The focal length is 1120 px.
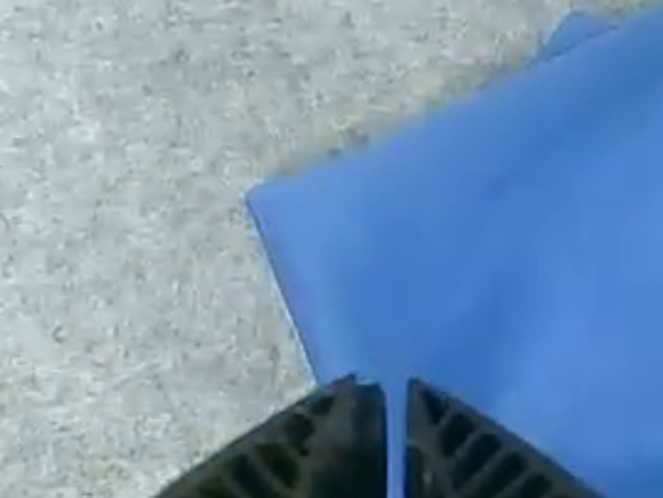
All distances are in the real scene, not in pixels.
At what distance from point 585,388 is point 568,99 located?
65 millimetres

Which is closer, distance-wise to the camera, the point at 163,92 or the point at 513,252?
the point at 513,252

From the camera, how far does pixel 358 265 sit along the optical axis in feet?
0.853

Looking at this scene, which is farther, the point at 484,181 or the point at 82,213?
the point at 82,213

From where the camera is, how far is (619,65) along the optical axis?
0.243 meters

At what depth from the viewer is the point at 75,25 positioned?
0.985 feet

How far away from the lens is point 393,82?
0.280 meters

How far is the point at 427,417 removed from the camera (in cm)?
12.5

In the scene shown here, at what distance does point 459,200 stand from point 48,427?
0.122 metres

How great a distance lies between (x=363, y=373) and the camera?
0.258 meters

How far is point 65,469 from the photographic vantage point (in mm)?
292

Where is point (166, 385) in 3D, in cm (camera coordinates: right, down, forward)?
(-4.1, 3.4, 28.7)

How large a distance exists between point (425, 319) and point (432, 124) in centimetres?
4.5

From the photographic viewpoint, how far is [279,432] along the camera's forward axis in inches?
4.78

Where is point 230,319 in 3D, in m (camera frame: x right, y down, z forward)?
(-0.025, 0.018, 0.285)

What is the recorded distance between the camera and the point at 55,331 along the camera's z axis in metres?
0.295

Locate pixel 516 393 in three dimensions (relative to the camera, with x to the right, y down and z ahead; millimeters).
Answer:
(42, 33, 250)

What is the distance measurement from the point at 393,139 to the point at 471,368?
0.056 m

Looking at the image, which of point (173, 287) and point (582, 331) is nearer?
point (582, 331)

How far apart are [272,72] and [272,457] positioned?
18.2 cm

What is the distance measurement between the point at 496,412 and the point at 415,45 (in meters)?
0.094
